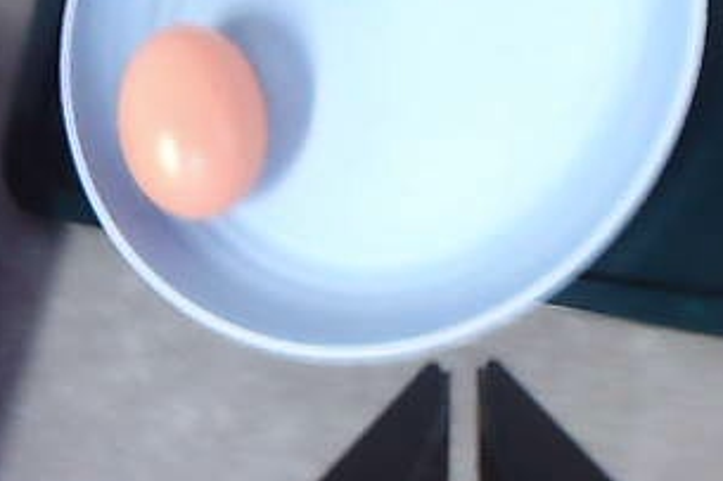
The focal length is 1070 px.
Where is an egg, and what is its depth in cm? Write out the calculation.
Pixel: (193, 126)
Edges: (192, 27), (192, 216)
Apparent size = 216 - 27 = 189 px
Real size: about 5.6 cm
Distance from the camera = focal length * real size / apparent size = 1070 * 5.6 / 189 = 31.7 cm
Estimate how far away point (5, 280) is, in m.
0.367
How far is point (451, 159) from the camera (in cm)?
32.1
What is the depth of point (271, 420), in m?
0.331
